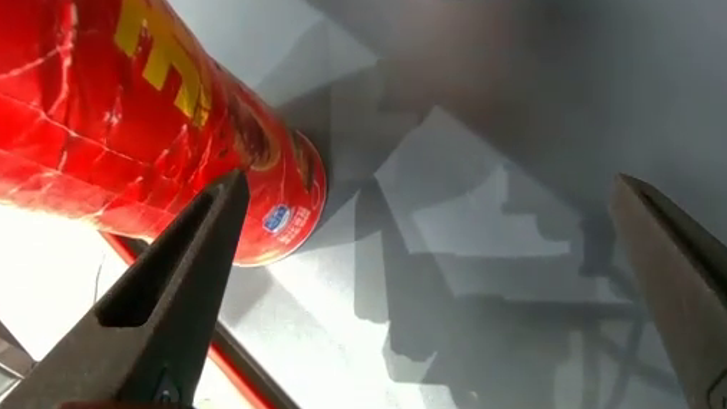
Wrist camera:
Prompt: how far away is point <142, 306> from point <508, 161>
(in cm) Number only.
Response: 17.7

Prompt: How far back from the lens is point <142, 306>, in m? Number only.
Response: 0.087

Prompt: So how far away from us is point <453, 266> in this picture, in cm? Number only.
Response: 21.1

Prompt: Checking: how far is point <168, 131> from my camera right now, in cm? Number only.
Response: 11.7

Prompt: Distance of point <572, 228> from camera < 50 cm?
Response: Yes.

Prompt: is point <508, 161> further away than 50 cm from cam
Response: No.

